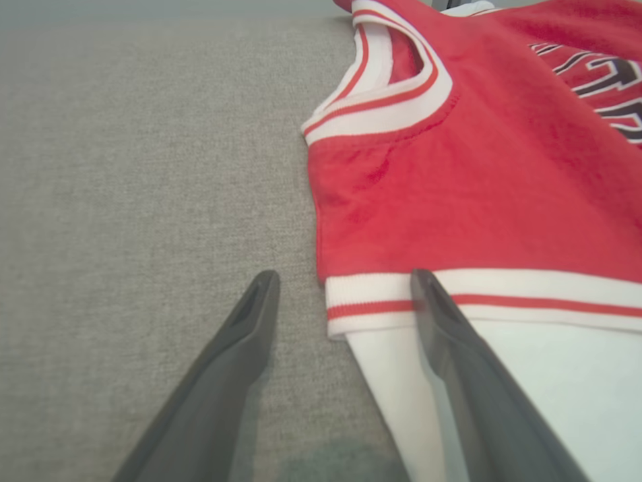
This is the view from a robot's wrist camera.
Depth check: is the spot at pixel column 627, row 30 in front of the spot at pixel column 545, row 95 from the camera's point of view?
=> no
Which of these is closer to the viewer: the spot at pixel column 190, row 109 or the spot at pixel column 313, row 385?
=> the spot at pixel column 313, row 385
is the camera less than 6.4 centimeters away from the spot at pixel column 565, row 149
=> no
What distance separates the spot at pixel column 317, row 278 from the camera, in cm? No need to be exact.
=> ~10 centimeters
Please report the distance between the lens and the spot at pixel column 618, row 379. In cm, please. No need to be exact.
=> ~8 centimeters
